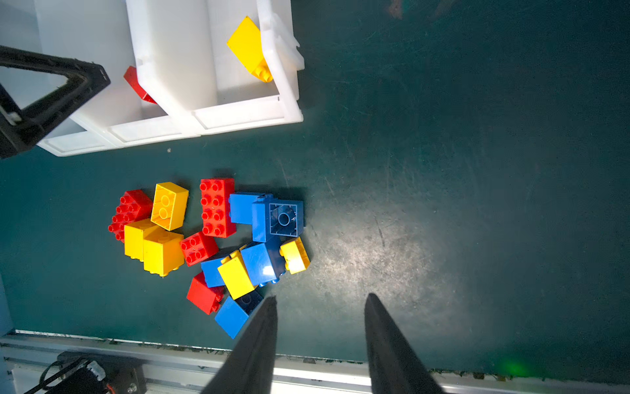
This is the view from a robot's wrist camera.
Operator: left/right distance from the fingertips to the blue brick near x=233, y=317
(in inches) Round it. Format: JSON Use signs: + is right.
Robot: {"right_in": -4}
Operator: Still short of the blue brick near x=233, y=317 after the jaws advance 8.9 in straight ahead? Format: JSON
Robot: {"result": false}
